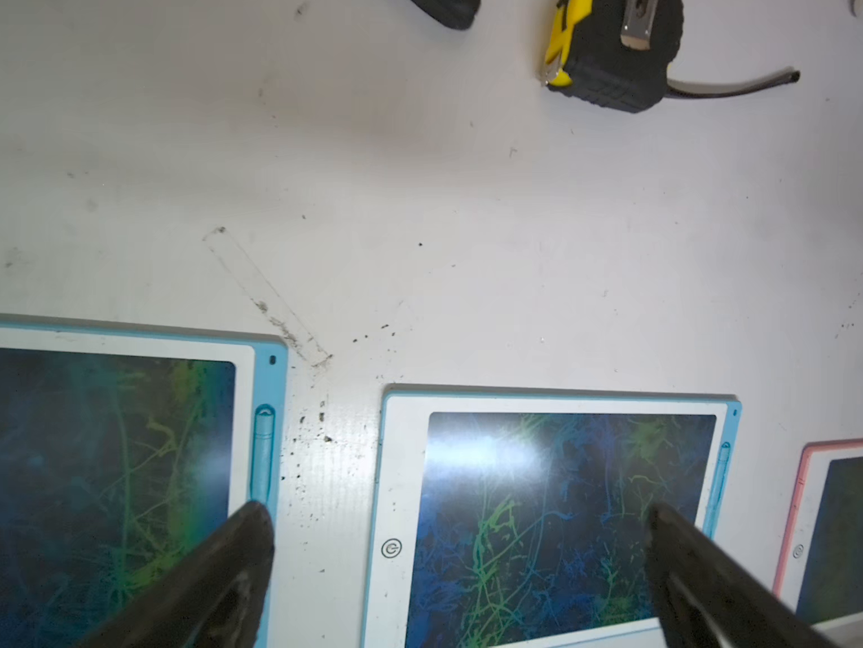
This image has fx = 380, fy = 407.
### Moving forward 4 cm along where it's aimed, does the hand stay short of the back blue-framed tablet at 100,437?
Yes

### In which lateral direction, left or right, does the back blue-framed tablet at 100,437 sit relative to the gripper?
To center on the back blue-framed tablet at 100,437, the arm must translate left.

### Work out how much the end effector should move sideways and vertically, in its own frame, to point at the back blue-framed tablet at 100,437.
In the gripper's own frame, pointing the fingers straight at the back blue-framed tablet at 100,437 calls for a shift of 18.1 cm left and 5.3 cm down.

